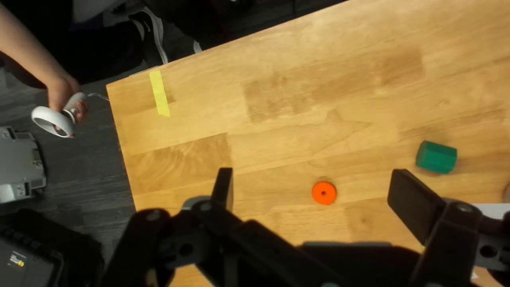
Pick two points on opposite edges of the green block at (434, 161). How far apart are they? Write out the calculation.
Real span ≈ 3.7 cm
Opposite edges: (432, 171), (440, 144)
Span in the image = sqrt((440 - 432)^2 + (171 - 144)^2) = 28 px
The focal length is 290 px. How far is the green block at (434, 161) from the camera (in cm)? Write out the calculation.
Distance from the camera = focal length * real span / span in the image = 290 * 3.7 / 28 = 38.3 cm
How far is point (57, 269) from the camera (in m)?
1.314
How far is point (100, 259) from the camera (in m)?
1.571
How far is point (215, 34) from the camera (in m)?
1.091
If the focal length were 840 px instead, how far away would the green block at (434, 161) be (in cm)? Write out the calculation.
Distance from the camera = focal length * real span / span in the image = 840 * 3.7 / 28 = 111.0 cm
